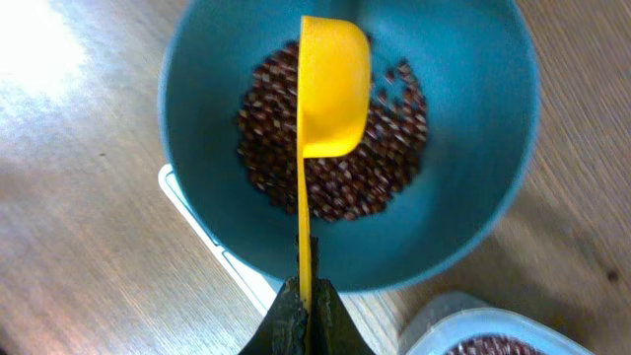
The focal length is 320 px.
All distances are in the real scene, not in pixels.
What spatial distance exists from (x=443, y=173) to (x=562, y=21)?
138 mm

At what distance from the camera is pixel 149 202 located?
0.879 feet

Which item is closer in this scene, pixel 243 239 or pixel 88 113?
pixel 243 239

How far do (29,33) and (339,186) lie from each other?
10.88 inches

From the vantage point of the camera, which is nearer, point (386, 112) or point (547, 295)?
point (386, 112)

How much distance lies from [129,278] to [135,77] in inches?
6.81

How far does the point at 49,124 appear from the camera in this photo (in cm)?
26.5

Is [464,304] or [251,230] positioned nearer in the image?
[251,230]

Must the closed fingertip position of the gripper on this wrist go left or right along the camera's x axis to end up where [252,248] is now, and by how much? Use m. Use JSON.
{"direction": "left", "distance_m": 0.034}

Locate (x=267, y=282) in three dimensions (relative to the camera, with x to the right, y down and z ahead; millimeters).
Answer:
(-35, 83, 251)

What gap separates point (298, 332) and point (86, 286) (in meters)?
0.31

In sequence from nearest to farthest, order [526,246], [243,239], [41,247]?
[243,239] < [526,246] < [41,247]

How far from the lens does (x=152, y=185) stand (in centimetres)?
26.5

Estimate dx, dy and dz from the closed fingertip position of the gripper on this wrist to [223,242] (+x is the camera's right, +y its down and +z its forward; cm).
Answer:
(-4.6, -0.1, 7.2)

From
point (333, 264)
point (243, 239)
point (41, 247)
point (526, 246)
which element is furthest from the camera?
point (41, 247)

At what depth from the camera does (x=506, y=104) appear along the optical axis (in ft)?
0.50

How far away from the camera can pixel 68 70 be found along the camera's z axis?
0.26 m

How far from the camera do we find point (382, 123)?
0.700 feet

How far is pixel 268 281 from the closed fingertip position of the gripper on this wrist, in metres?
0.17

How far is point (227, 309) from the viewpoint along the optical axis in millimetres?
277

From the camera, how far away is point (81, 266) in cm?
28.4

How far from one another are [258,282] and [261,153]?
0.346ft

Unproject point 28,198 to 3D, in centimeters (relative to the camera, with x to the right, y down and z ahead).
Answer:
(-25.0, 1.9, 27.8)

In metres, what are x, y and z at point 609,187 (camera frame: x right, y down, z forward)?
(0.217, 0.008, 0.232)

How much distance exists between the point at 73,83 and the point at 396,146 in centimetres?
26.0

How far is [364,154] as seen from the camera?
0.710ft

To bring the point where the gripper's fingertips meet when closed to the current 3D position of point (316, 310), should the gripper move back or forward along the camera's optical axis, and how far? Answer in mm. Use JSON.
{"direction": "back", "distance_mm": 19}
